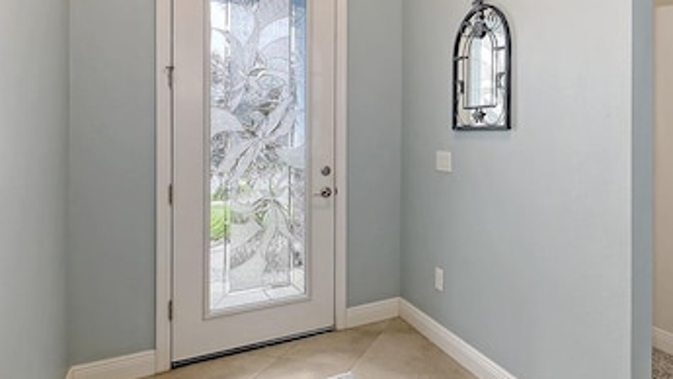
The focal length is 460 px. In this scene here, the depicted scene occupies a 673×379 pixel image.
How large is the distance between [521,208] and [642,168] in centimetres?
63

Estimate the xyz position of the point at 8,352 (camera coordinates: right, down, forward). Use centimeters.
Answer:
(-90, 45, 166)

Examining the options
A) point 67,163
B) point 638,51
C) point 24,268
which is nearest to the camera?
point 638,51

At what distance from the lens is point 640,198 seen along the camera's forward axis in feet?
4.64

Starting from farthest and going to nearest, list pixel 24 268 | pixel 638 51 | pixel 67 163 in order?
pixel 67 163, pixel 24 268, pixel 638 51

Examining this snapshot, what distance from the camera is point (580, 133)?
5.27 feet

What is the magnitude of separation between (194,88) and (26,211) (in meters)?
1.03

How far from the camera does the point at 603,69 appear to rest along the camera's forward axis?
147 centimetres

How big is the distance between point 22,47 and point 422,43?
1.86 m

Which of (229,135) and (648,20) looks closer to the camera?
(648,20)

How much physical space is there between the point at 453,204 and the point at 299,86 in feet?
3.74

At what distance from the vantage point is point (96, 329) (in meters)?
2.65

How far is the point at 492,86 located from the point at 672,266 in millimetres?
1533

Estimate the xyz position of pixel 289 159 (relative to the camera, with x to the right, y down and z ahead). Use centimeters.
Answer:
(-24, -19, 286)

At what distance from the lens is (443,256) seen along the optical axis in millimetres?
2639

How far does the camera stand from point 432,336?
2.78m

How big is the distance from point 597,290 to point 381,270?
65.7 inches

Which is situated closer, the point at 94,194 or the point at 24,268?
the point at 24,268

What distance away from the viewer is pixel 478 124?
221 cm

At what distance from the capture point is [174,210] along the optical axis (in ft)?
8.78

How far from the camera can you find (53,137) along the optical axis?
7.29 feet

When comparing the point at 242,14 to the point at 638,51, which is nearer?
the point at 638,51

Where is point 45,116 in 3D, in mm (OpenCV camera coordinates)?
(-1065, -299, 2079)
